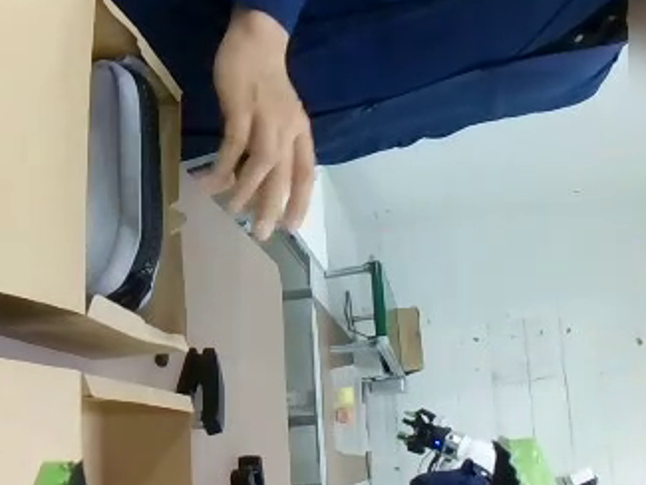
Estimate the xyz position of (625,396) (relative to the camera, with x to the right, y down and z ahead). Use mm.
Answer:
(1521, 756, 3338)

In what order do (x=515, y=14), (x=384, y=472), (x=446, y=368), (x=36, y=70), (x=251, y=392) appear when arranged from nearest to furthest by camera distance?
(x=36, y=70) → (x=515, y=14) → (x=251, y=392) → (x=384, y=472) → (x=446, y=368)

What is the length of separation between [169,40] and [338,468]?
175.1cm

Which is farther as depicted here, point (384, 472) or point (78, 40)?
point (384, 472)

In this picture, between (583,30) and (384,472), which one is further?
(384,472)

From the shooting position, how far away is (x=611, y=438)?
10.805 ft

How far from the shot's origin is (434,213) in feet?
12.707

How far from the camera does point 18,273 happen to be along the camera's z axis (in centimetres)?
36.6

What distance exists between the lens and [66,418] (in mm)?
380

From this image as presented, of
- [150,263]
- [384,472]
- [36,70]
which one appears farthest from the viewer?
[384,472]

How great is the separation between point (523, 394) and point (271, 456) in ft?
8.645

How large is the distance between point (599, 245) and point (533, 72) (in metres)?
3.095

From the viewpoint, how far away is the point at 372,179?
11.810ft

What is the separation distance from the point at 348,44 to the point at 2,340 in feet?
1.550

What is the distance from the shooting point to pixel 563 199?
12.243ft

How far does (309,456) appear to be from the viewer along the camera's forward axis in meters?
2.074

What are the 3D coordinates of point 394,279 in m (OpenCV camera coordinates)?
(0.382, 0.194, 3.813)

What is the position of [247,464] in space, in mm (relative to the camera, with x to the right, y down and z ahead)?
(-102, 304, 952)

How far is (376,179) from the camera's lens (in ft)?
11.812

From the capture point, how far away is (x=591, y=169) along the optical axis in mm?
3465

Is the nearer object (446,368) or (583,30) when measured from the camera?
(583,30)

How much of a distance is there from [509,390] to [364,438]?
109.6cm

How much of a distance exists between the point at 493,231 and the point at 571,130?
0.789 metres
